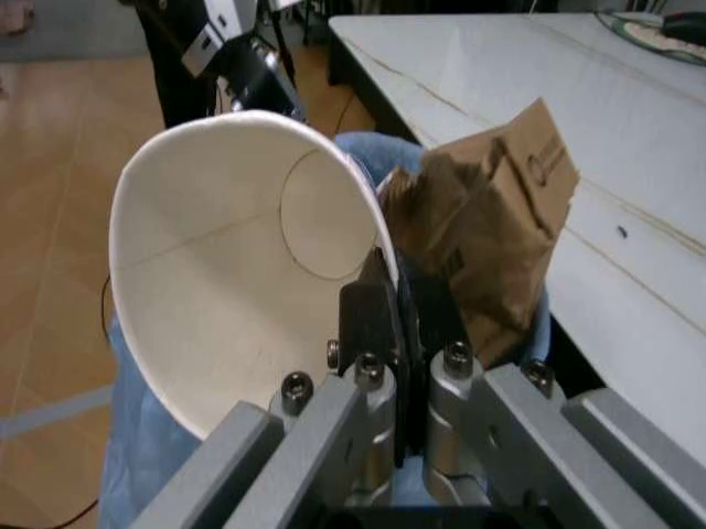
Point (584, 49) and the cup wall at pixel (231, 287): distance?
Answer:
68.2 cm
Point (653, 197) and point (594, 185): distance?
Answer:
5.4 cm
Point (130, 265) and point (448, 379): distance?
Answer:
12.7 cm
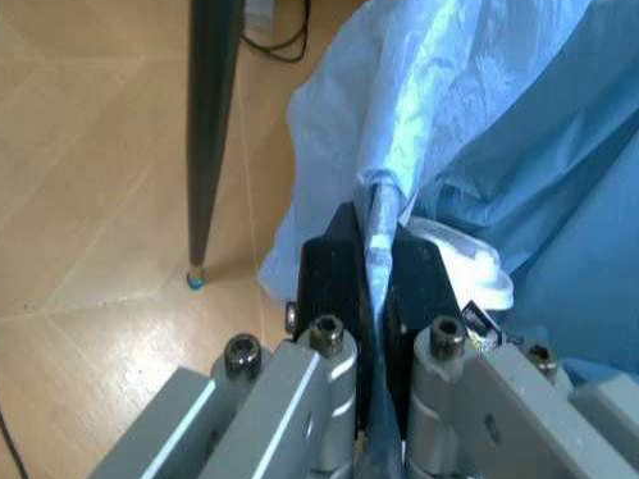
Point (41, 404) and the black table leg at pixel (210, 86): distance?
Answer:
59.3 cm
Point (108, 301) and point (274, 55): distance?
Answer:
53.2 cm
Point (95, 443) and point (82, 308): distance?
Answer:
18.1 cm
